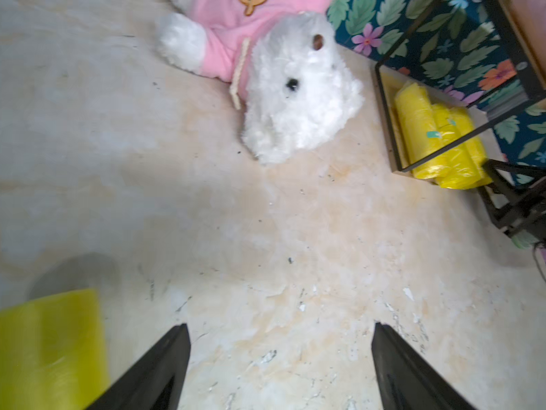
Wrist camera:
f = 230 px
From the tips of the fingers, how far forward along the approach axis is the yellow roll seen at <422, 137>? Answer: 11.8 inches
Does the end effector need a leftward or rightward shift to align with the white plush bunny seen at <268, 47>? Answer: left
What's the camera depth reading for the white plush bunny seen at <268, 47>? Answer: 8.4 inches
Should you shift left or right to be lined up with the yellow roll seen at <422, 137>? Answer: right
